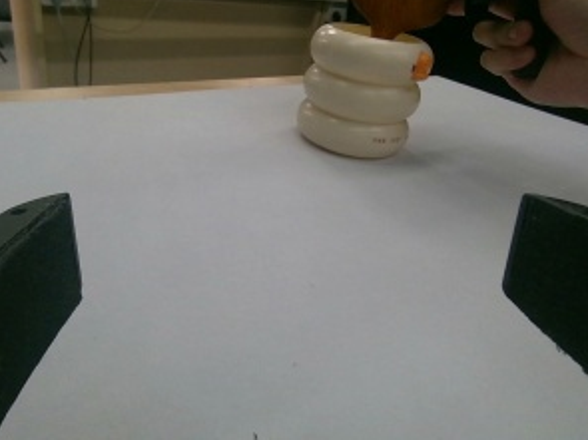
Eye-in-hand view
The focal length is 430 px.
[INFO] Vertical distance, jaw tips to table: 92 millimeters
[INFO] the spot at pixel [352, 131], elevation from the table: 26 millimeters
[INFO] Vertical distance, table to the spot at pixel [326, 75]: 63 millimeters
